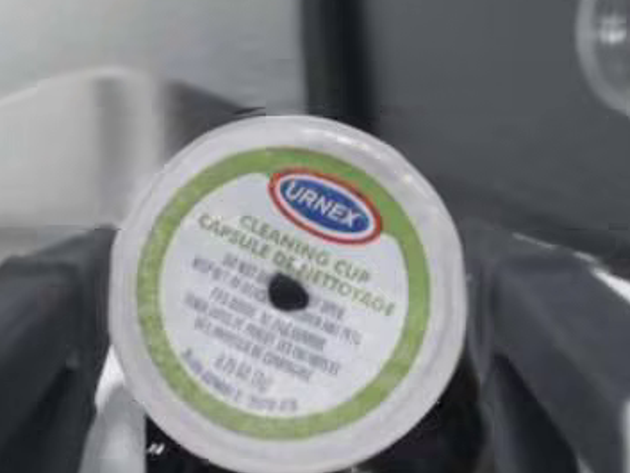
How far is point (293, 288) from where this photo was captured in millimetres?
126

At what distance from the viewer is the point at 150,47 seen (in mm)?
656

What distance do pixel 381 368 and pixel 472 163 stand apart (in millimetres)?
476

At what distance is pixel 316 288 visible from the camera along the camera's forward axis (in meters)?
0.13

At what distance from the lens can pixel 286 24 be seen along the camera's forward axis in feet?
2.31

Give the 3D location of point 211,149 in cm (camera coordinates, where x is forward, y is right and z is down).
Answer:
(12.9, -1.2, -1.0)

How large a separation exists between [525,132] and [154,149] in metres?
0.28

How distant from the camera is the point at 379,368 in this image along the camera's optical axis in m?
0.12

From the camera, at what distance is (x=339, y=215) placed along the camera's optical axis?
12.8cm

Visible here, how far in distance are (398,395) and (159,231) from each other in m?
0.03

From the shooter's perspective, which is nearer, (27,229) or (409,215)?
(409,215)

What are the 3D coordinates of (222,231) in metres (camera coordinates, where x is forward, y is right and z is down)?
(0.127, -0.010, -0.001)

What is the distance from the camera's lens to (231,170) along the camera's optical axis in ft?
0.42

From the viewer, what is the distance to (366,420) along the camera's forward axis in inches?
4.85

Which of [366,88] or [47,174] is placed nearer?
[47,174]

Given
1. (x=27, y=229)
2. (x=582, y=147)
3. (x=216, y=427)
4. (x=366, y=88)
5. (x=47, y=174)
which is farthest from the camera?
(x=366, y=88)

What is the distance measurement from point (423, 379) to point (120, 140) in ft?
0.72

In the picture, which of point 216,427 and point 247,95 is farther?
point 247,95

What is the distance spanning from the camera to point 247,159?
0.13 metres

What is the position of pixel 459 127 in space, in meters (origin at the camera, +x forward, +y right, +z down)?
(0.602, 0.076, -0.058)

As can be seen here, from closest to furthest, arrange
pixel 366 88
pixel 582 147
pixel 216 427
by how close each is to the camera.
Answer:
pixel 216 427 < pixel 582 147 < pixel 366 88

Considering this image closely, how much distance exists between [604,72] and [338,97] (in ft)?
0.78

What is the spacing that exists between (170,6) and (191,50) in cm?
3.1
